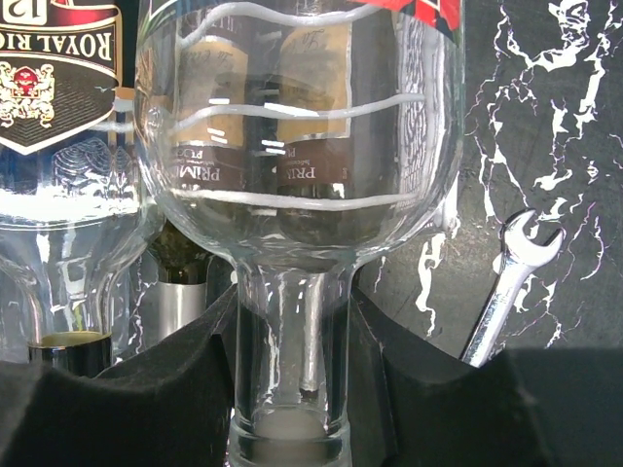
The range from the camera to the surface at column 6, row 171 is 12.7 cm.
From the lens, the surface at column 396, row 274 is about 28.2 cm away.
In camera coordinates, the surface at column 492, row 64 has a depth of 27.6 cm.
In this photo, of the surface at column 595, row 63 and the surface at column 226, row 102, the more distant one is the surface at column 595, row 63.
Along the camera's viewing axis, the surface at column 198, row 119 is 9.9 cm out.
Measured point to point, the surface at column 226, row 102 and the surface at column 426, row 110 are 4.9 cm apart.
